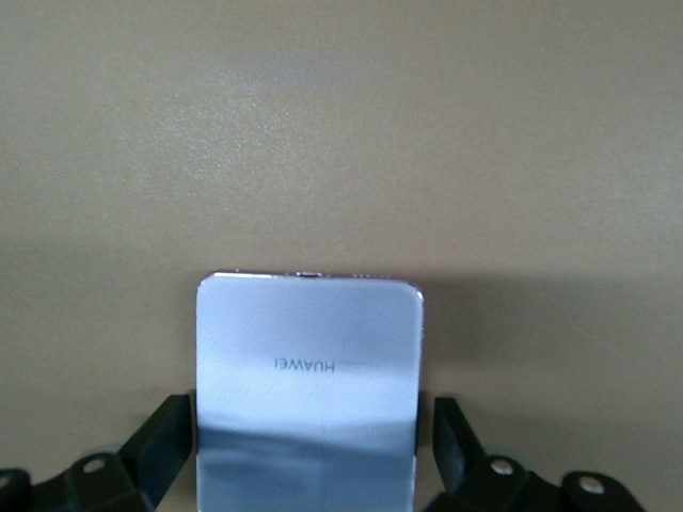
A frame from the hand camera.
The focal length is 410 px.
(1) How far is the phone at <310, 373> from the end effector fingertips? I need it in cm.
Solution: 3.6
